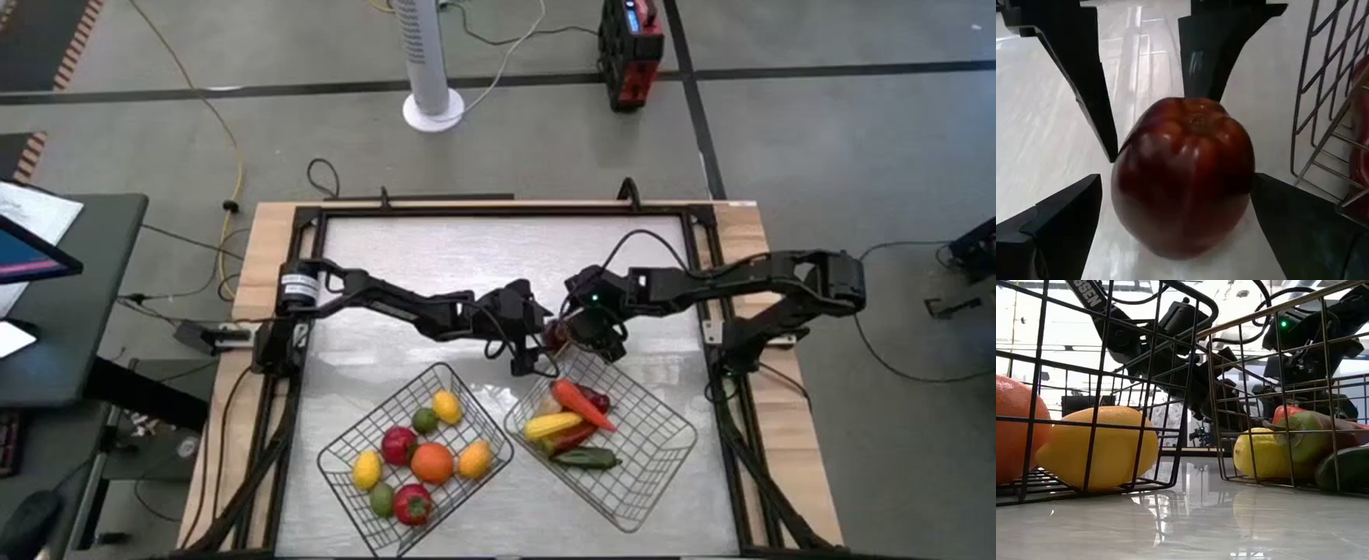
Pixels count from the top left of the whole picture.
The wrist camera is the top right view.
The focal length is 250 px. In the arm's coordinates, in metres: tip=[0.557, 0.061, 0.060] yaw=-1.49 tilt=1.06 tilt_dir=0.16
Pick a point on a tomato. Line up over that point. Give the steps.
Tomato: pixel (1185, 179)
Going straight down, the gripper lands at: (1175, 186)
Error right in the picture ≈ 0.005 m
Error up in the picture ≈ -0.005 m, after correcting for the viewing angle (in raw pixels, the point is above the landing spot)
Picture right, in the arm's axes = (cos(yaw), sin(yaw)) = (cos(-1.49), sin(-1.49)) = (0.081, -0.997)
Picture up, in the arm's axes = (-sin(yaw), cos(yaw)) = (0.997, 0.081)
Move = error right · picture right + error up · picture up = 0.005 · (0.081, -0.997) + (-0.005) · (0.997, 0.081) = (-0.005, -0.005) m
New position = tip + move = (0.557, 0.061) + (-0.005, -0.005) = (0.552, 0.056) m
Length of the move = √((-0.005)² + (-0.005)²) = 0.007 m
Lined up to begin with (within 0.02 m)? 0.007 < 0.02, so yes
